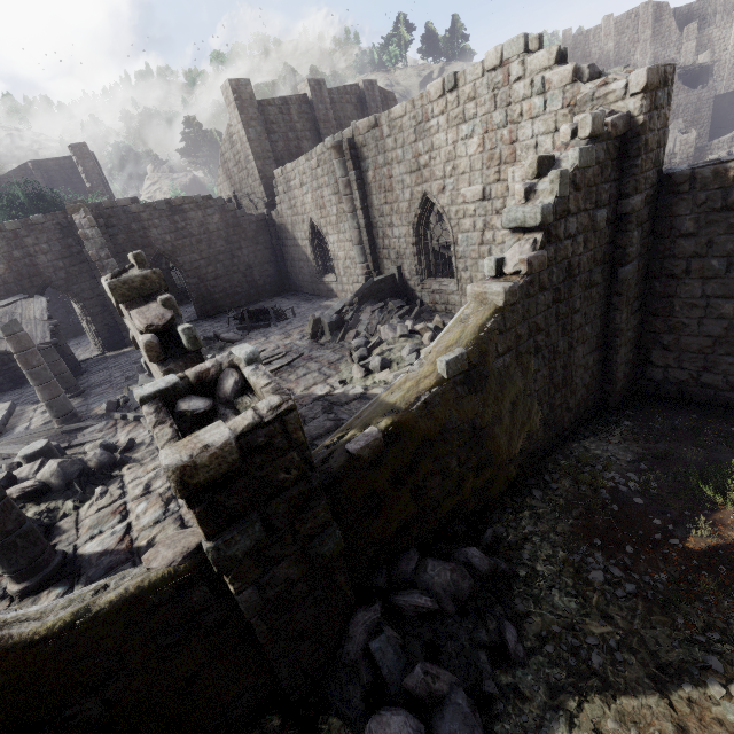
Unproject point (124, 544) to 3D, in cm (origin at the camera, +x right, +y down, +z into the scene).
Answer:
(-403, 294, 610)

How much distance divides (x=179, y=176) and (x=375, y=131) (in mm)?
75419

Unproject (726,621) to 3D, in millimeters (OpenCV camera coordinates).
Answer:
(5017, 3545, 5121)

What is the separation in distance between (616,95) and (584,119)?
1.43m

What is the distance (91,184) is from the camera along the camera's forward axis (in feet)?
120

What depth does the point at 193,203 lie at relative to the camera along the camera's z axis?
67.0ft

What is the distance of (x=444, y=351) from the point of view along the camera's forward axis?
639 centimetres

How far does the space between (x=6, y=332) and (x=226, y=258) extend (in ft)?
43.8

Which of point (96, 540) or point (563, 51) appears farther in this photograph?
point (563, 51)

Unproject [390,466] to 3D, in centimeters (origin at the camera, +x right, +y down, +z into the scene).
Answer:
(36, 150, 556)

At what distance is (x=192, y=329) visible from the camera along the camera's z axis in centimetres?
518

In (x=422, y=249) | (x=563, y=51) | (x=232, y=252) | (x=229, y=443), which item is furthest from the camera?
(x=232, y=252)

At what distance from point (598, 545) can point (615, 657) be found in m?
1.86

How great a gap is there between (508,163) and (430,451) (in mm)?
8191

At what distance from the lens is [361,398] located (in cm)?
895

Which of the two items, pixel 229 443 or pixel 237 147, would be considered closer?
pixel 229 443

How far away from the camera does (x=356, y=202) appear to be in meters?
15.0

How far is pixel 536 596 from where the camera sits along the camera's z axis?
5.93 meters

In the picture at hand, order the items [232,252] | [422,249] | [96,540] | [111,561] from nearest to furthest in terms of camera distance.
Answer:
1. [111,561]
2. [96,540]
3. [422,249]
4. [232,252]

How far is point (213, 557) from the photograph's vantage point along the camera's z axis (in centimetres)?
378

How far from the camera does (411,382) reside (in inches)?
239

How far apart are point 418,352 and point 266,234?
56.5 ft
